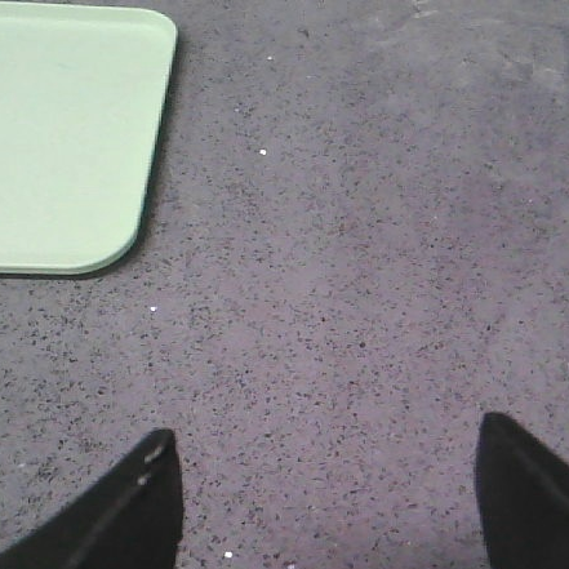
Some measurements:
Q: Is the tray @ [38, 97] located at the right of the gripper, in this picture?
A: No
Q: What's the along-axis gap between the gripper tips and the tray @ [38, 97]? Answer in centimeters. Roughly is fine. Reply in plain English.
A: Depth-wise, along the approach, the tray @ [38, 97] lies in front of the fingers by 37 centimeters.
